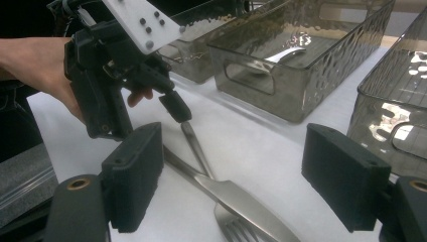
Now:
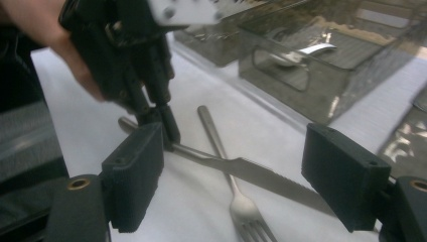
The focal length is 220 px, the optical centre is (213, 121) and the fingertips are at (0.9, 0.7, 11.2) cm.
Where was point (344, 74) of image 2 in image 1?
[302, 72]
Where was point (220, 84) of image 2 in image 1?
[200, 99]
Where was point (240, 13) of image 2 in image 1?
[209, 33]
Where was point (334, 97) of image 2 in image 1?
[303, 95]
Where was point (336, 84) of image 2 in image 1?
[297, 83]
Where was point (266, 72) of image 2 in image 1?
[240, 82]
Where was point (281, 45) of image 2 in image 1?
[249, 56]
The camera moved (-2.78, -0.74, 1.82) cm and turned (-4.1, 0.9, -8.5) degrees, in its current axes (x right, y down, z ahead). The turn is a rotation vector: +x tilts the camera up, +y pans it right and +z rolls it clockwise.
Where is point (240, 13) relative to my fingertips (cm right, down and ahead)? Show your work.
Same point in image 1: (209, 33)
Lens distortion: small
Without the rotation = (209, 33) rotated by (4.1, -0.9, 8.5) degrees = (220, 14)
Disparity in x = 220 - 240 = -20 px
Pixels from centre = 220 - 213 = 7 px
Depth = (focal length · move right - pixels from centre · move ahead) / disparity = (220 · (-2.78) - 7 · 1.82) / (-20) = (-611.6 - 12.74) / (-20) = -624.34 / (-20) = 31.2 cm
Right of the camera = (x - centre x) · depth / focal length = (240 - 213) · 31.2 / 220 = 3.8 cm
Down from the camera = (y - centre y) · depth / focal length = (13 - 121) · 31.2 / 220 = -15.3 cm
From the fingertips = (right, down, depth) - fingertips = (3.8, -15.3, 31.2) - (0.9, 0.7, 11.2) = (2.9, -16.0, 20.0) cm
Between the fingers? no
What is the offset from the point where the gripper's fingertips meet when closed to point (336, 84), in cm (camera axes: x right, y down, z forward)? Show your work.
Same point in image 1: (297, 83)
Lens distortion: small
Without the rotation = (297, 83) rotated by (4.1, -0.9, 8.5) degrees = (300, 80)
Disparity in x = 300 - 336 = -36 px
Pixels from centre = 300 - 213 = 87 px
Depth = (focal length · move right - pixels from centre · move ahead) / disparity = (220 · (-2.78) - 87 · 1.82) / (-36) = (-611.6 - 158.34) / (-36) = -769.94 / (-36) = 21.4 cm
Right of the camera = (x - centre x) · depth / focal length = (336 - 213) · 21.4 / 220 = 12.0 cm
Down from the camera = (y - centre y) · depth / focal length = (84 - 121) · 21.4 / 220 = -3.6 cm
From the fingertips = (right, down, depth) - fingertips = (12.0, -3.6, 21.4) - (0.9, 0.7, 11.2) = (11.1, -4.3, 10.2) cm
Between the fingers? no
